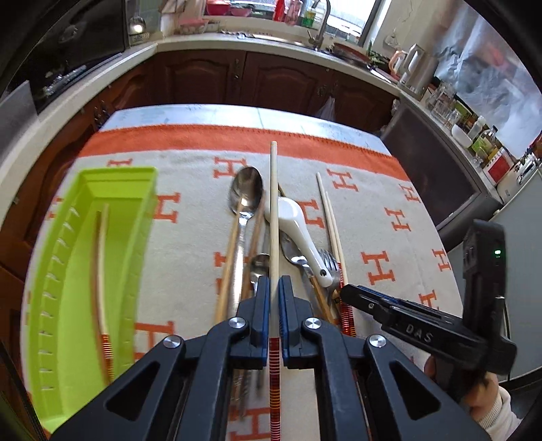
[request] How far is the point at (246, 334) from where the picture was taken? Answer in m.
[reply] 0.074 m
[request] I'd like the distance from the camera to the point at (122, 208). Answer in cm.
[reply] 20.3 cm
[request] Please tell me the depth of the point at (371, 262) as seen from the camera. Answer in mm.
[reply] 242 mm
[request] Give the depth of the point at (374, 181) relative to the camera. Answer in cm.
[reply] 33.7 cm
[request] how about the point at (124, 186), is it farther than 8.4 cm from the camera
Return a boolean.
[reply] true
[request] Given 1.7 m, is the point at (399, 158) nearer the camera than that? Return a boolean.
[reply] true
